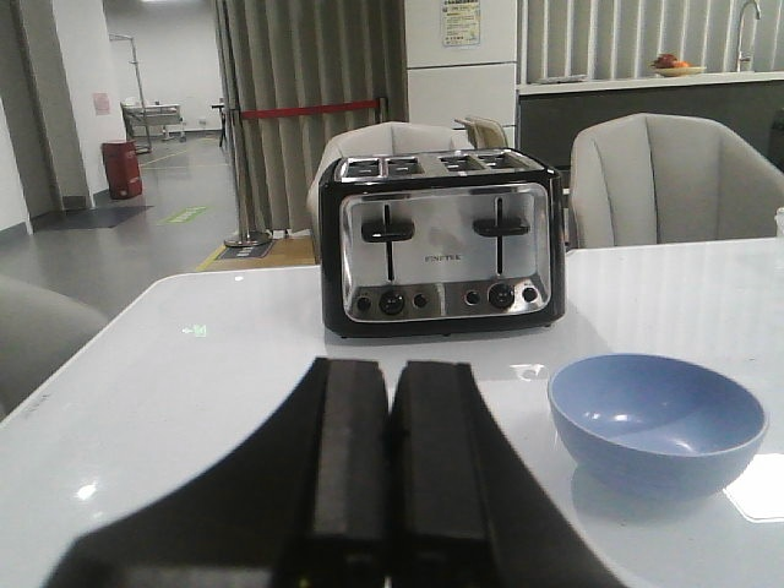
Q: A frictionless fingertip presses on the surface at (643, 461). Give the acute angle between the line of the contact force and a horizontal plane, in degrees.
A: approx. 10°
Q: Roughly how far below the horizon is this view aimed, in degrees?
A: approx. 20°
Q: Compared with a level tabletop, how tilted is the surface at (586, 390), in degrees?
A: approx. 66°
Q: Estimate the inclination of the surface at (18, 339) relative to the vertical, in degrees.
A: approx. 23°
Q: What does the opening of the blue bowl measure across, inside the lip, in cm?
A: approx. 13.0 cm
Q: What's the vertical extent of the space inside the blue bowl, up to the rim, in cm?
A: approx. 5.2 cm
